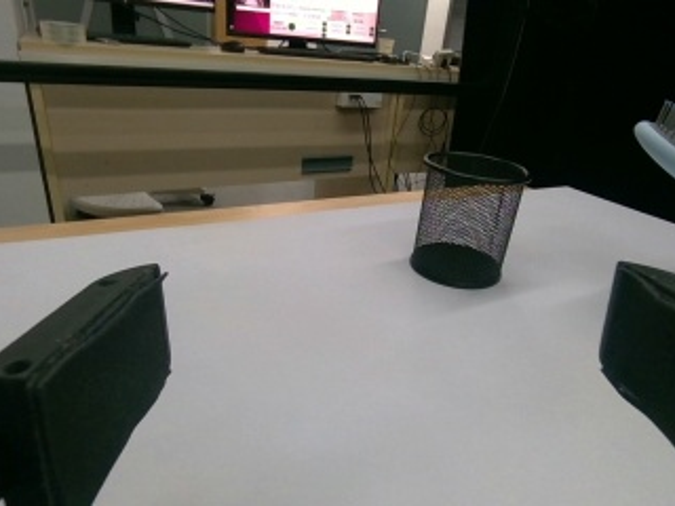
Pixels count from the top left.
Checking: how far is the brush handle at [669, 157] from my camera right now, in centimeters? Roughly 33.5 centimeters
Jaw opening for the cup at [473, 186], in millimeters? Roughly 74 millimeters
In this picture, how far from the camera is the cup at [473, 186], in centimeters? Roughly 35.2 centimeters
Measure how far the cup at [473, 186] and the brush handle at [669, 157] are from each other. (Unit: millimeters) Roughly 143 millimeters
